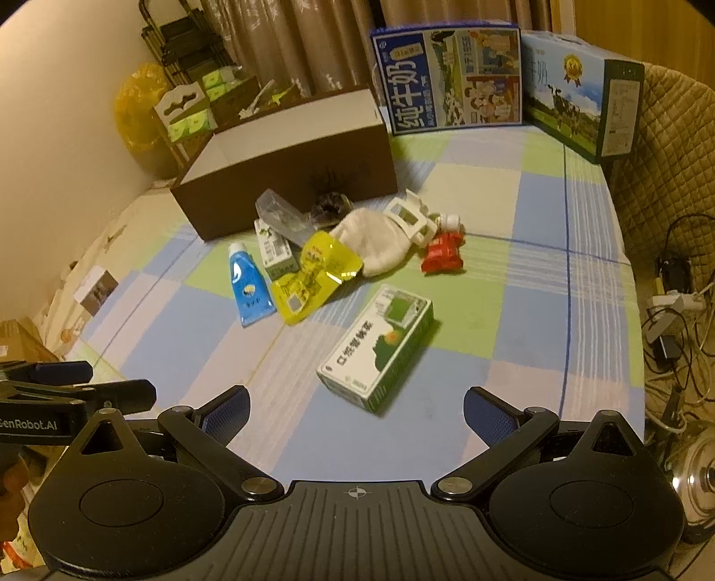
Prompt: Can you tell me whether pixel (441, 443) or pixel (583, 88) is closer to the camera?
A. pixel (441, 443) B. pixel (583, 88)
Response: A. pixel (441, 443)

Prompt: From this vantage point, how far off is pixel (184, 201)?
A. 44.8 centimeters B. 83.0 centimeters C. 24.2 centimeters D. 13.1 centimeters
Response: A. 44.8 centimeters

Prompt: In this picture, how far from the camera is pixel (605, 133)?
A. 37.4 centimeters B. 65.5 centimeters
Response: A. 37.4 centimeters

